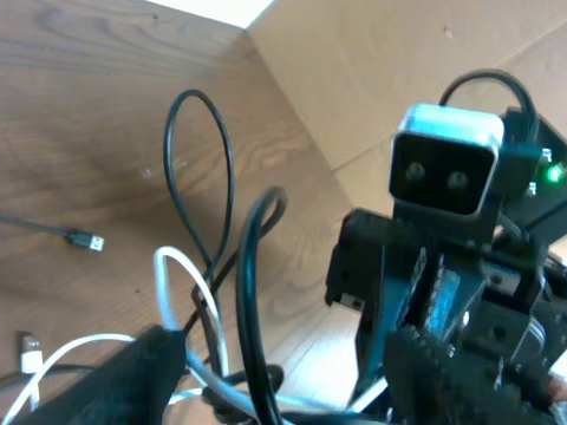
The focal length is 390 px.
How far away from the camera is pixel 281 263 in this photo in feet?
1.97

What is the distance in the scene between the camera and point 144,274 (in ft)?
1.33

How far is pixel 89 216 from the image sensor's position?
0.39 meters

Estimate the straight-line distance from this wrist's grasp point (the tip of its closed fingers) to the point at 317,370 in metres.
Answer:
0.49

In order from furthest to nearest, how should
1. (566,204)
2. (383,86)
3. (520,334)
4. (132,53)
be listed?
(383,86)
(132,53)
(566,204)
(520,334)

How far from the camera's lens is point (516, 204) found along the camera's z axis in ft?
0.76

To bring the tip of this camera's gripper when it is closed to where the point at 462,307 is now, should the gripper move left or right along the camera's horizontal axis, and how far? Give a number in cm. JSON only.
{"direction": "right", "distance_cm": 7.6}

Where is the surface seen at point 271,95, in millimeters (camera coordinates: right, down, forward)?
(-28, -270, 880)

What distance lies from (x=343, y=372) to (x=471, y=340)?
433 millimetres

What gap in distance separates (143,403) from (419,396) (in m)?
0.06

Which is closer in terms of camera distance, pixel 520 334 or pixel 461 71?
pixel 520 334

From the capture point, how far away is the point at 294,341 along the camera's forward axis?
534 mm

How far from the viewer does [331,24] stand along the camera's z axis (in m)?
0.84

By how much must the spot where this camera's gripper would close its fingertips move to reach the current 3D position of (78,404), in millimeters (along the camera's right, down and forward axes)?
(-31, -5, -37)

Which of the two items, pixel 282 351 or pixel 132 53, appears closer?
pixel 282 351

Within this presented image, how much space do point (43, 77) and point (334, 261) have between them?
0.41 meters

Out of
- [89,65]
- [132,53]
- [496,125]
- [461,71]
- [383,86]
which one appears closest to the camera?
[496,125]

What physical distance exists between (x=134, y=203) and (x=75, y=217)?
0.07 meters

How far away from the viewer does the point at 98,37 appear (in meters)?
0.53

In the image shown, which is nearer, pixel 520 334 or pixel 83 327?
pixel 520 334

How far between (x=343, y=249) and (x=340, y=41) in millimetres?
760

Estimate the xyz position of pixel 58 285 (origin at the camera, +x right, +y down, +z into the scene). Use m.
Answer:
(-0.196, 0.063, 0.334)

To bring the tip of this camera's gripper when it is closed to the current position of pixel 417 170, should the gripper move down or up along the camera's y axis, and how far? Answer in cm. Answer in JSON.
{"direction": "up", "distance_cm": 5.3}

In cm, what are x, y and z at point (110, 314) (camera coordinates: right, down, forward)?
(-16.1, 9.5, 35.7)

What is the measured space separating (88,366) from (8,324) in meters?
0.07

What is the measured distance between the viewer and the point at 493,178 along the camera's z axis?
167 mm

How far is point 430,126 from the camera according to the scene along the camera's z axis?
6.39 inches
